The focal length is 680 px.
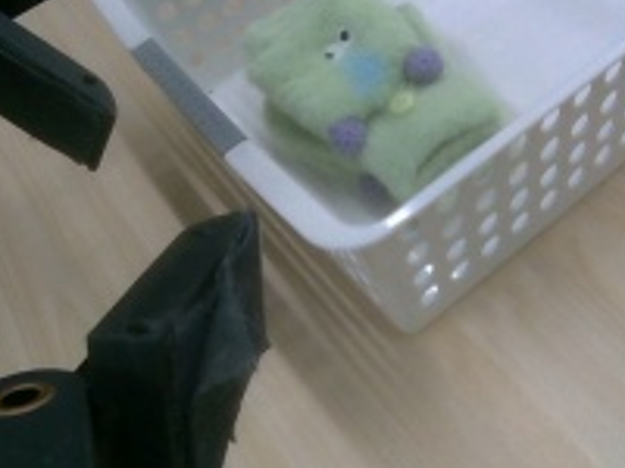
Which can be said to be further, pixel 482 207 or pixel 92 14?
pixel 92 14

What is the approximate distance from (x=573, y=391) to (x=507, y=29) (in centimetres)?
19.6

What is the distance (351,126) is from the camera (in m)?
0.277

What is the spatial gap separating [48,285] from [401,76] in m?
0.190

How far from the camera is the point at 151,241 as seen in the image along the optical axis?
33.1 cm

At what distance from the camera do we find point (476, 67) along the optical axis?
333 mm

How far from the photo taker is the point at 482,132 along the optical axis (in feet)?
0.876

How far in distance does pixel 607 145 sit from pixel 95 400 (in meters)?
0.231

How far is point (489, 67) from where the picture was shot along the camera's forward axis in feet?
1.082

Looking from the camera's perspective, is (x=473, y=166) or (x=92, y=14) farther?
(x=92, y=14)

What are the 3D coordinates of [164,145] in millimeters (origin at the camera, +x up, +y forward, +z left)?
(47, 367, 76)

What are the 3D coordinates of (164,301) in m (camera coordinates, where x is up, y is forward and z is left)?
(-0.007, 0.075, 0.015)

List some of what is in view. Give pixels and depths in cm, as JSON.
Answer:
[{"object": "green cloth", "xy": [370, 82], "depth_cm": 27.8}]

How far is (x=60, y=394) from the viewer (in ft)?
0.225

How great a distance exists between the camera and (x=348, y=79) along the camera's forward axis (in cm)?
28.5

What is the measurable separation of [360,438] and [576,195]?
127 millimetres

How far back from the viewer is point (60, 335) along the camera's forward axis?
0.317m

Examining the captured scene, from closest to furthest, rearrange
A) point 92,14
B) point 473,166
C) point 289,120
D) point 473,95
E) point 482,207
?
point 473,166 → point 482,207 → point 473,95 → point 289,120 → point 92,14
